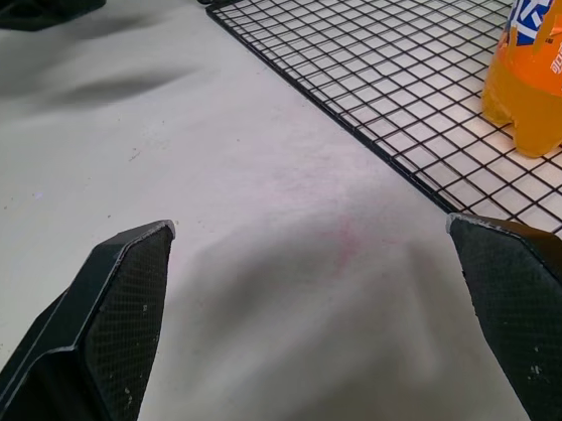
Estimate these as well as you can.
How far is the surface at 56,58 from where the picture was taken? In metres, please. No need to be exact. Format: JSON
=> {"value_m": 0.25}
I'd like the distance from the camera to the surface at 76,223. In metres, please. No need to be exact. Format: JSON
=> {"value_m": 0.16}
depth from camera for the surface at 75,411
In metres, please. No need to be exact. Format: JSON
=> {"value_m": 0.06}
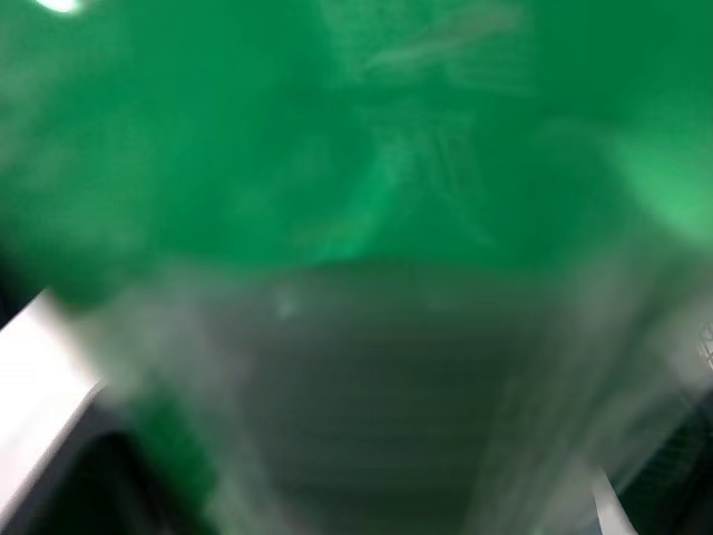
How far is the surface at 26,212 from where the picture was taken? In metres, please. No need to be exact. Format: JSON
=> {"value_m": 0.14}
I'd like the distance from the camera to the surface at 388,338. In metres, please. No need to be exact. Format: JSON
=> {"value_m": 0.09}
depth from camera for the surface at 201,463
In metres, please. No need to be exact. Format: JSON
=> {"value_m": 0.10}
